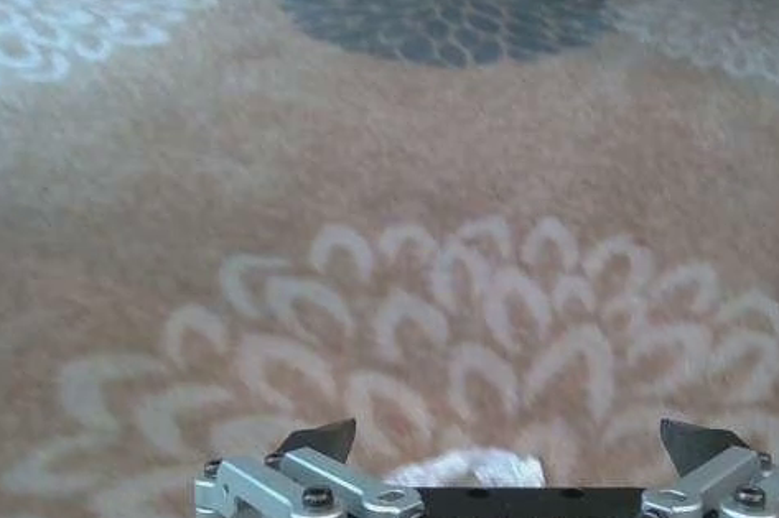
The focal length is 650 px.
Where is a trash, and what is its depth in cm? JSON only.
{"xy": [461, 467], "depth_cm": 28.3}
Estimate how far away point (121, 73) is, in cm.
54.5
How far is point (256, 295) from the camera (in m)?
0.357
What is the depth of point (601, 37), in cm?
64.7
